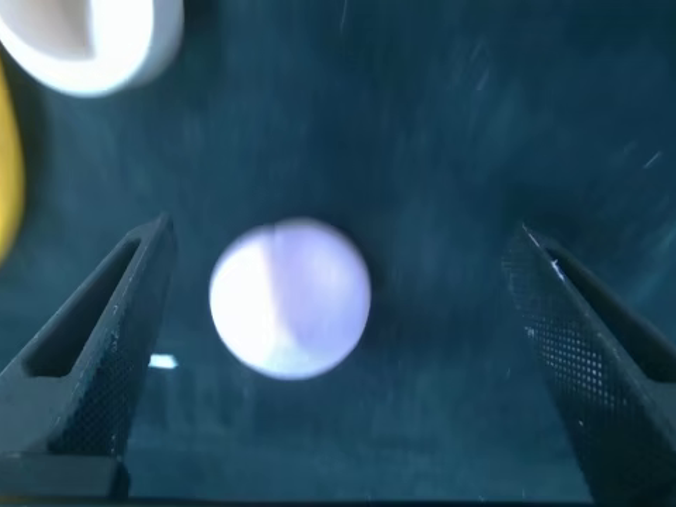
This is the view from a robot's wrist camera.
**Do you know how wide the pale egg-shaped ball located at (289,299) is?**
6.7 centimeters

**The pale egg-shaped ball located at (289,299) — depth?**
17.5 centimeters

